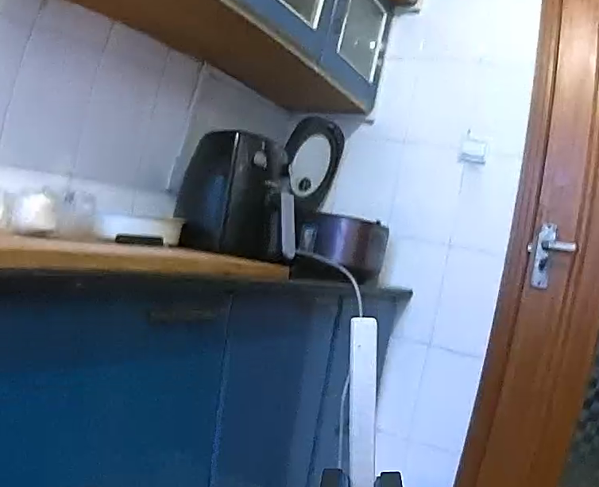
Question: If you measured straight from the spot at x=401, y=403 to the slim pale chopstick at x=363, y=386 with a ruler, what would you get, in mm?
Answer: 1371 millimetres

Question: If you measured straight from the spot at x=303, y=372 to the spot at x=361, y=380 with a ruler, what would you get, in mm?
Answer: 904 millimetres

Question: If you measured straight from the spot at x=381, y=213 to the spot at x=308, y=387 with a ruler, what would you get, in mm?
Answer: 660 millimetres

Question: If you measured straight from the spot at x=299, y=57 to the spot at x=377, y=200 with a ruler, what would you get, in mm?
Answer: 531 millimetres

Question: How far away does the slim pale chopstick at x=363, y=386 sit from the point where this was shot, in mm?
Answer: 118 millimetres

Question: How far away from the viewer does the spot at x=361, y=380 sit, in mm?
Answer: 119 millimetres

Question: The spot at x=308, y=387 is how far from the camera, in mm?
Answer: 1017 millimetres

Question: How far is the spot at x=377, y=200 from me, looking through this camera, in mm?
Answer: 1499 millimetres

